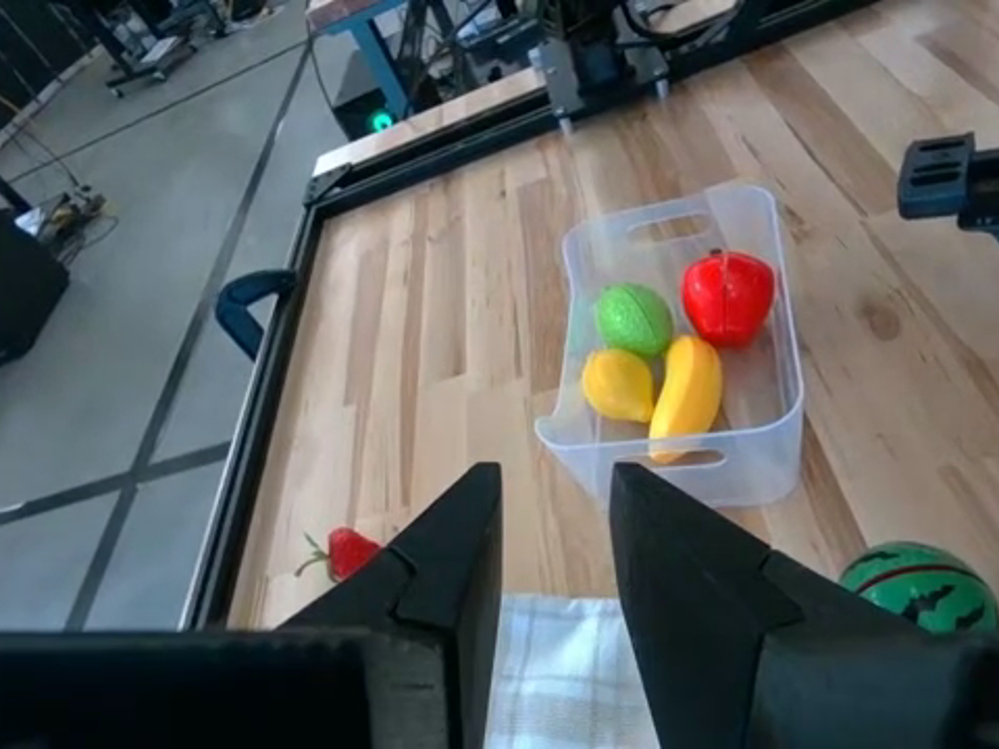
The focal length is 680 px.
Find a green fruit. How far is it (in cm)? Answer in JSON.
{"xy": [633, 319], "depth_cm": 43.3}
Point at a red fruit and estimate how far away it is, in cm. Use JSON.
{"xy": [731, 279], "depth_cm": 39.7}
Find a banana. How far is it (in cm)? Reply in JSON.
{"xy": [694, 377], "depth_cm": 39.6}
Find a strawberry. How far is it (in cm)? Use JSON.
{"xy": [342, 548], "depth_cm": 44.5}
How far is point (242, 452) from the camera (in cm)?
56.9
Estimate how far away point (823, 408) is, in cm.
39.7
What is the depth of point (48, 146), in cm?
495.3
